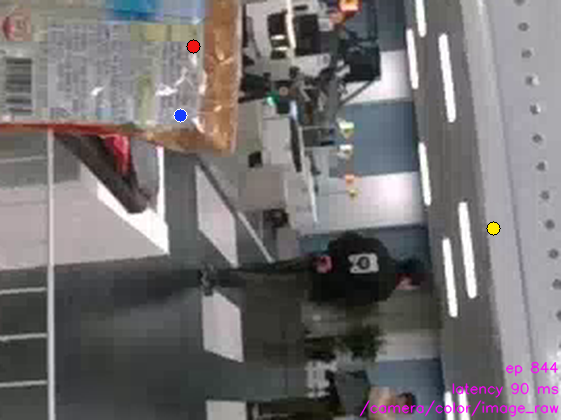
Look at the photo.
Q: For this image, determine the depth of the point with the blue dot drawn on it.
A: 18.3 inches.
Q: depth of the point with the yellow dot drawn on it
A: 17.3 inches.
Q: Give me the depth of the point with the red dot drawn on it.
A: 18.3 inches.
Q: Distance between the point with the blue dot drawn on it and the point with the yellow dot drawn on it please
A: 7.2 inches.
